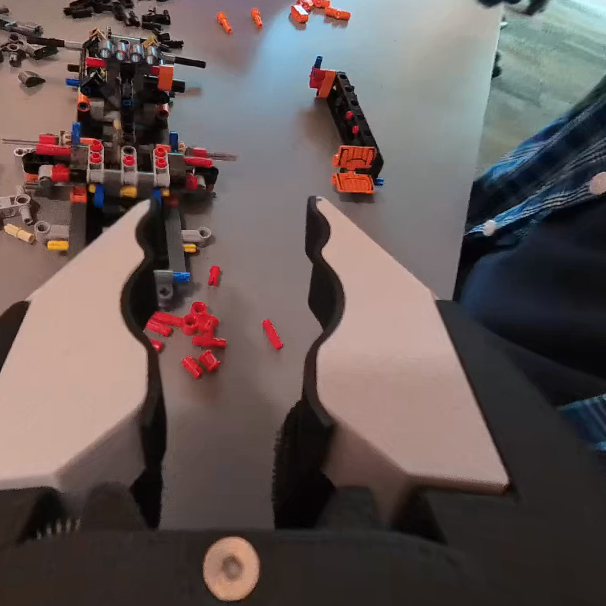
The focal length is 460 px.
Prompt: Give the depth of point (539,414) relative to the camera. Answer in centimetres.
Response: 7.9

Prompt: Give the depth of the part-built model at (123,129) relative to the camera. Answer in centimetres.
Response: 22.0

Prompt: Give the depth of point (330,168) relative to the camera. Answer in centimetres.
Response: 30.8

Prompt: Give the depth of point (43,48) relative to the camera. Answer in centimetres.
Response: 27.5

